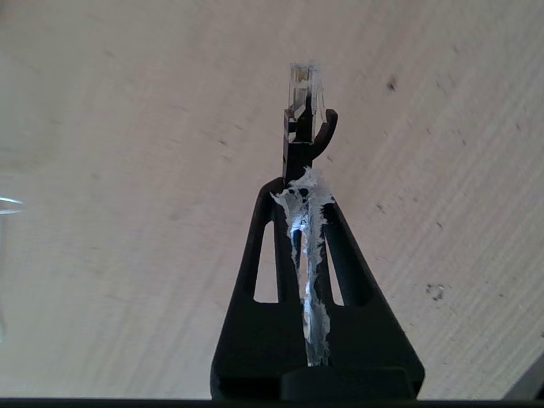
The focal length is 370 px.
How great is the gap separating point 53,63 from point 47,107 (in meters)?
0.032

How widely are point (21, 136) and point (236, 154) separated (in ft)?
0.576

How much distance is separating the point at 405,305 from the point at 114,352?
229mm

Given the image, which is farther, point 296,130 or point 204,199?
point 204,199

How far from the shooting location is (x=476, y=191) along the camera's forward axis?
214 millimetres

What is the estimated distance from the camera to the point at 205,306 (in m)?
0.267

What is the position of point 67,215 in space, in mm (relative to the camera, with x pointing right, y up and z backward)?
(-160, -9, -282)

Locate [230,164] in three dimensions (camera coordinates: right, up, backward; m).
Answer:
(-0.028, 0.026, -0.244)

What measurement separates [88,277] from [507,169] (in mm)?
300

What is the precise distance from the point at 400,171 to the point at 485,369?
0.133 metres

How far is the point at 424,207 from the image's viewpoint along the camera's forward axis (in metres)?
0.221

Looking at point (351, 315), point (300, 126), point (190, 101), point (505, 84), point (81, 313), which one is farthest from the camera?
point (81, 313)

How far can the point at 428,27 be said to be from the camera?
20.5 centimetres

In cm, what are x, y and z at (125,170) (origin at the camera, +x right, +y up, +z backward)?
(-10.6, 2.4, -26.3)

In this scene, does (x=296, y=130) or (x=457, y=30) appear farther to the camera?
(x=457, y=30)

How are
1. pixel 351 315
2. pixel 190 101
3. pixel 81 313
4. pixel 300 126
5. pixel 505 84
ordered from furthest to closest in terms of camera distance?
pixel 81 313, pixel 190 101, pixel 505 84, pixel 300 126, pixel 351 315

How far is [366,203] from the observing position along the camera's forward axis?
22.8cm

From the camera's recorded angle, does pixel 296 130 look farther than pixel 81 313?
No

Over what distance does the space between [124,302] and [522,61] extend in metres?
0.305

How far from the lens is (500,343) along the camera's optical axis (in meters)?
0.223

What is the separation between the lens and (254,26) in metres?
0.225

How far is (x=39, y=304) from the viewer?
11.99 inches

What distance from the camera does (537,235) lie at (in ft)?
0.690
